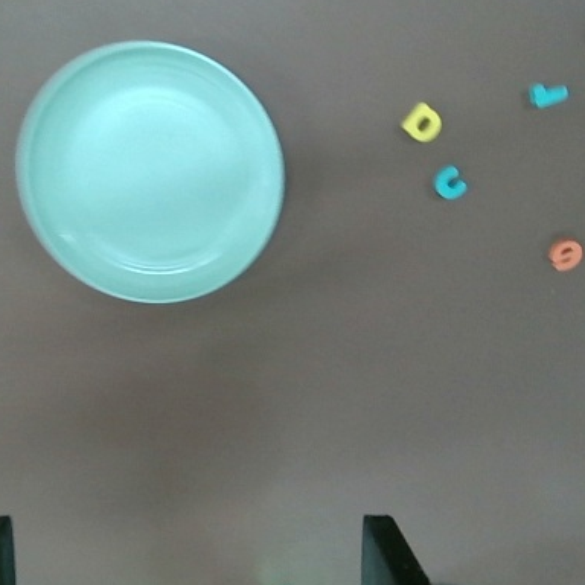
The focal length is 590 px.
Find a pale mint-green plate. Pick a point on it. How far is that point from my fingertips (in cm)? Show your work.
Where the fingertips would meet: at (190, 528), depth ≈ 16.4 cm
Pale mint-green plate: at (150, 160), depth ≈ 46.0 cm
Ahead = object depth − fingertip depth = 46.0 − 16.4 = 29.6 cm
Right of the fingertips ≈ -5.0 cm
Down from the fingertips ≈ -17.5 cm
Distance = √(ahead² + right² + down²) = √(29.6² + (-5.0)² + (-17.5)²) = 34.7 cm
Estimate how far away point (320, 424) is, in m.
0.563
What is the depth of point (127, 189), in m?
0.467
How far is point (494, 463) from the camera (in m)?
0.590
